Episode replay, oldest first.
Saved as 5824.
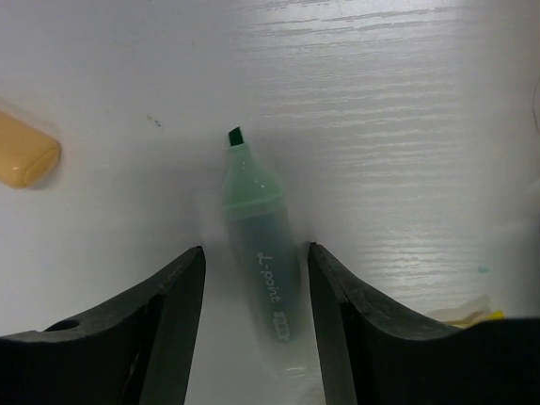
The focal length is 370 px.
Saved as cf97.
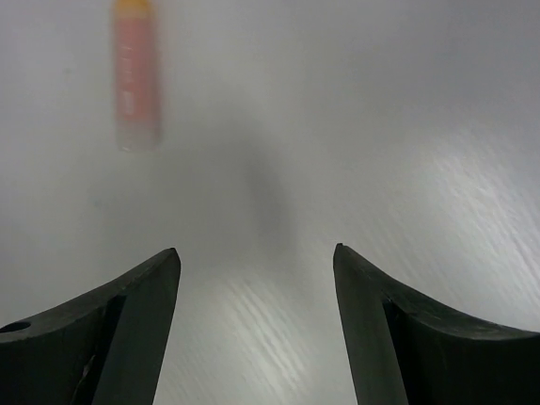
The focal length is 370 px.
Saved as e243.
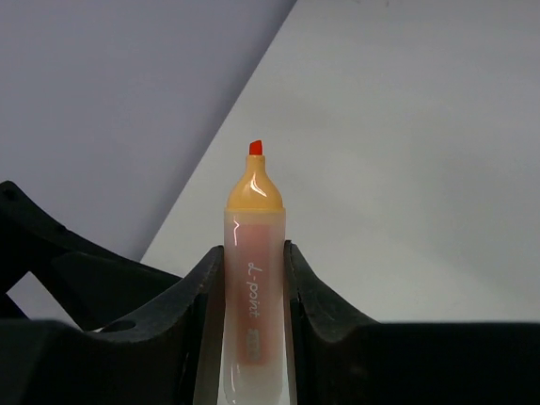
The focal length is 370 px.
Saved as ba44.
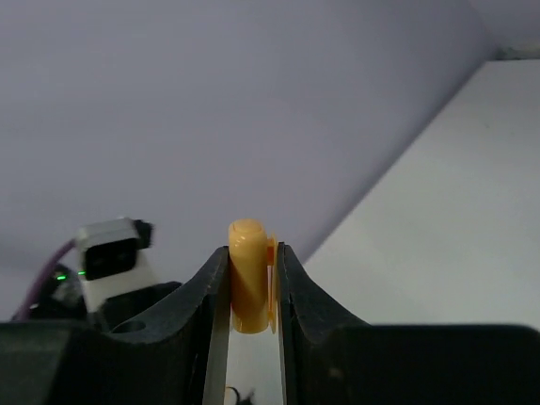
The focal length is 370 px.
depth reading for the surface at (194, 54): 59.8 cm.
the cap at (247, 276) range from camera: 10.8 cm.
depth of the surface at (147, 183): 65.0 cm.
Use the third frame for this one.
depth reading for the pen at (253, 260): 14.2 cm.
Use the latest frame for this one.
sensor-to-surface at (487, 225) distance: 45.7 cm.
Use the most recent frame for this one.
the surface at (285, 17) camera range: 60.7 cm.
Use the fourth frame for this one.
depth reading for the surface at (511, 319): 36.7 cm.
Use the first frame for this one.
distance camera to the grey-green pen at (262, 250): 14.5 cm.
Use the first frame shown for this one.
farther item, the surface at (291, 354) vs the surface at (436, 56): The surface at (291, 354).
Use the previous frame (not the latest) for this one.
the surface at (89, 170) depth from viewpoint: 53.5 cm.
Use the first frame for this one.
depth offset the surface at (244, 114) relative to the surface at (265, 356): -2.7 cm.
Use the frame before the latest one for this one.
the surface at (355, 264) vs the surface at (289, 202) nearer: The surface at (355, 264).
